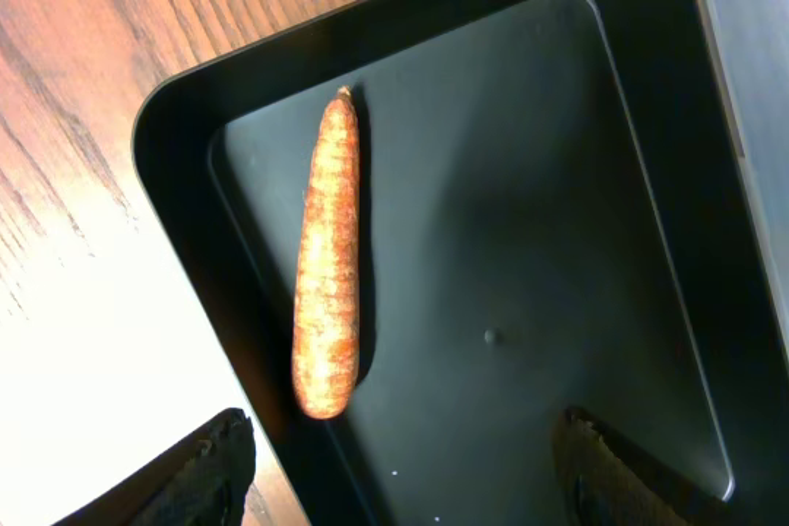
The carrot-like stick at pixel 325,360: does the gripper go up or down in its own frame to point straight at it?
Down
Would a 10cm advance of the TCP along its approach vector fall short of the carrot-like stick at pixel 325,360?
No
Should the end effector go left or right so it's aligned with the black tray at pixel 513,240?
Right
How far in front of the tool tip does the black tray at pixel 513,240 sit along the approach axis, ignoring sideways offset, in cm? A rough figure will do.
12cm
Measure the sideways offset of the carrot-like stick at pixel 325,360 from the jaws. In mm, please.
27mm left
